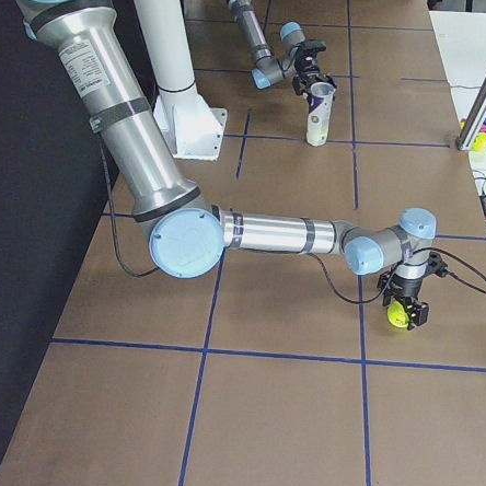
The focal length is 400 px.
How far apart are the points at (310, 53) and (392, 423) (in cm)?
109.8
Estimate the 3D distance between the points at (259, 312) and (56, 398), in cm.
52.4
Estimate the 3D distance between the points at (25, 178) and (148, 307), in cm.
44.2
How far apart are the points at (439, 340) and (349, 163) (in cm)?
65.7
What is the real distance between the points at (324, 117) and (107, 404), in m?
1.05
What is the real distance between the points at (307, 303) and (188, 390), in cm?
36.9
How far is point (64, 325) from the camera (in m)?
1.06
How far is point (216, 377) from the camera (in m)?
0.98
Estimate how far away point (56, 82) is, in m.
1.10
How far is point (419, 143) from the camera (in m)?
1.46
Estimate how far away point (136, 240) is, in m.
1.22
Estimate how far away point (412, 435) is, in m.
0.91
